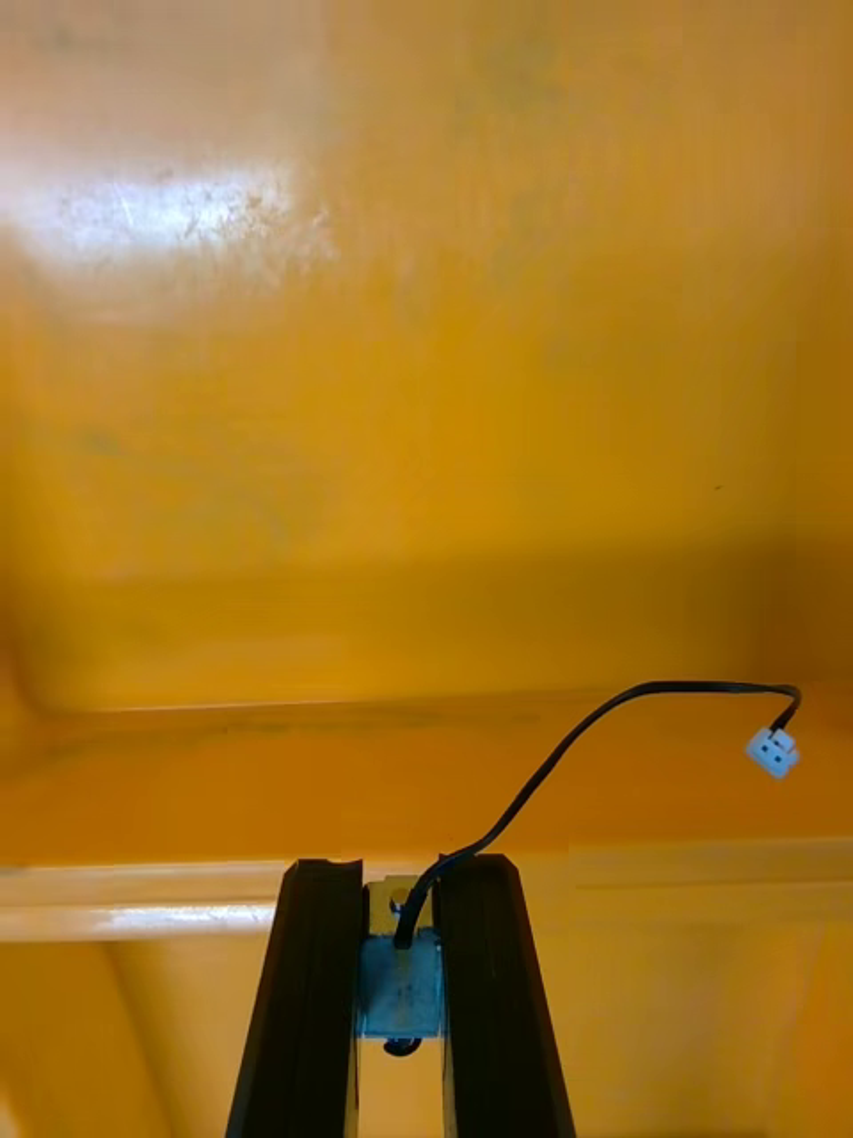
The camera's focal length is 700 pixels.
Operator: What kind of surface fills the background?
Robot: A shiny yellow-orange surface
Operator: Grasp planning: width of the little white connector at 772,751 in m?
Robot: About 0.014 meters.
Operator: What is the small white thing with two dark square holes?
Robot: A two-pin plug connector
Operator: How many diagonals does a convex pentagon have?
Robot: A convex pentagon has five diagonals.
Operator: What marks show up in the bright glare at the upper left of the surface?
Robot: Scuffs and scratches
